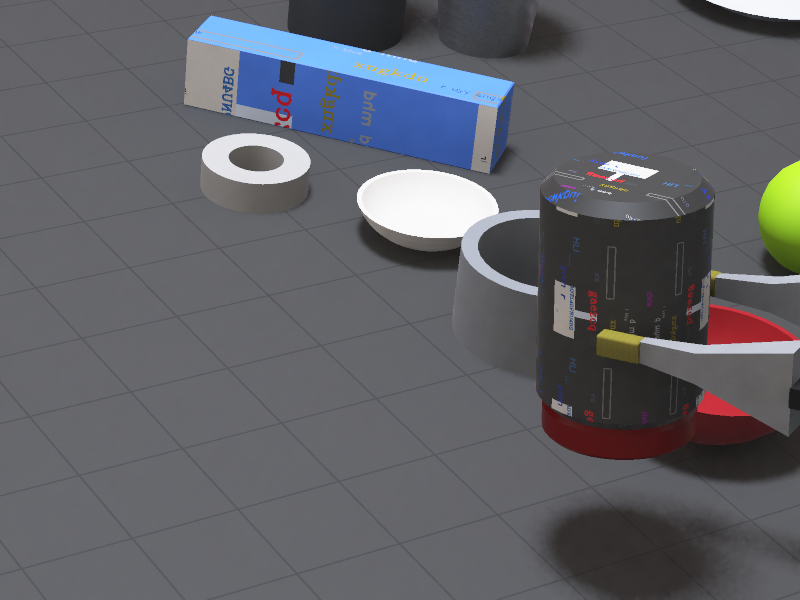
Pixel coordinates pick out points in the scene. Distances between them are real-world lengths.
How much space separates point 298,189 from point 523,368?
204 millimetres

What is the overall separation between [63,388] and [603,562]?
0.287m

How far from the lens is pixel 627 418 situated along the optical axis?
3.716 feet

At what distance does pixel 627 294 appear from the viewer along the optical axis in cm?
111.0

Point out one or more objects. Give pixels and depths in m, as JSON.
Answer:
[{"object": "bowl", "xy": [424, 208], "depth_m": 1.467}]

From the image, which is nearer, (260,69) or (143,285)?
(143,285)

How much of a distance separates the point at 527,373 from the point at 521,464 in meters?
0.084

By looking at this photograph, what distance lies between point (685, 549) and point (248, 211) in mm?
369

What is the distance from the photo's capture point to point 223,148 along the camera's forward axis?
1476 mm

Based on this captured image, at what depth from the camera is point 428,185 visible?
1.472 meters

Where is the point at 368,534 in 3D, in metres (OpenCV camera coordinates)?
(-0.015, 0.110, 1.195)

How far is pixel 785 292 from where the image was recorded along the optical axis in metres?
1.155

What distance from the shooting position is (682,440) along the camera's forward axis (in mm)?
1154

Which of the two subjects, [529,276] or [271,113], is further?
[271,113]

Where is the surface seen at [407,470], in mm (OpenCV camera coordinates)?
(4, 83, 1244)

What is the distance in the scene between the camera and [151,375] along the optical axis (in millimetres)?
1295

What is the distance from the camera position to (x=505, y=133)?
1.539m

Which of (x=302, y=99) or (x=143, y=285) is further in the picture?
(x=302, y=99)
